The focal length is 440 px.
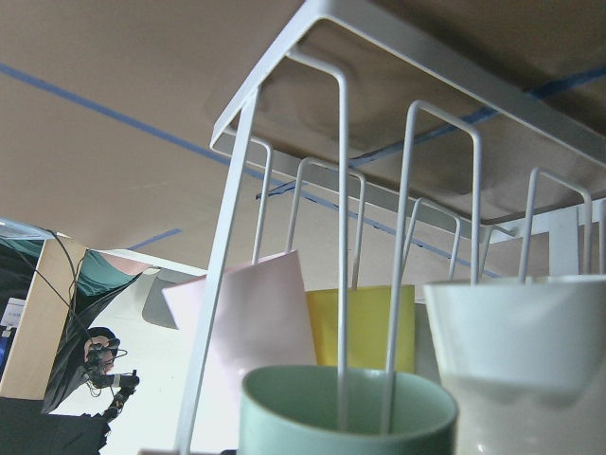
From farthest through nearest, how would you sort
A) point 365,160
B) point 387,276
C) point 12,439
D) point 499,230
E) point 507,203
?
point 12,439
point 387,276
point 499,230
point 507,203
point 365,160

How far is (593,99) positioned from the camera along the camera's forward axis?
0.188m

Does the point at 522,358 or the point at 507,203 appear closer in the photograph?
the point at 522,358

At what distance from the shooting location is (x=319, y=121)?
23.8 cm

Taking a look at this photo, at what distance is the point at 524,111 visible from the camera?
0.615 feet

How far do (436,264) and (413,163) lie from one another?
249 millimetres

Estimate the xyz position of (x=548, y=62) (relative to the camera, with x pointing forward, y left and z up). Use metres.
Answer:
(0.171, -0.096, 0.066)

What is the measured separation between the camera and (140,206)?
1.411ft

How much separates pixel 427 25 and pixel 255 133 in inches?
4.86

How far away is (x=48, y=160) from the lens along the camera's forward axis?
1.141ft

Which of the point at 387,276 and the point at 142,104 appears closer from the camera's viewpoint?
the point at 142,104

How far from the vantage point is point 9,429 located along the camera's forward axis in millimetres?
1023

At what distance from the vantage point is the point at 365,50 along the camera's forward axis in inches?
7.07

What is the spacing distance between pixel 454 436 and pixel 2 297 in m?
1.517

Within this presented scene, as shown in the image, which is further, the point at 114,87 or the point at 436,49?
the point at 114,87

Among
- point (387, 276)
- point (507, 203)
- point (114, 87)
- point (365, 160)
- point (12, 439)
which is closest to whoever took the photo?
point (114, 87)

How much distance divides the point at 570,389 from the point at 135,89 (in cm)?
24.0

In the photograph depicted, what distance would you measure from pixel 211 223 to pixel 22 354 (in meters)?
0.900

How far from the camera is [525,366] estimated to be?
0.554 feet

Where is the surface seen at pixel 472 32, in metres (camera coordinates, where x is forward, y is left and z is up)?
(0.163, -0.063, 0.073)

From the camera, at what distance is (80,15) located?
0.599 feet

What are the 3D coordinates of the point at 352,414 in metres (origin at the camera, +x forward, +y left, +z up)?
(0.175, -0.020, -0.073)

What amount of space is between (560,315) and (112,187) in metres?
0.352
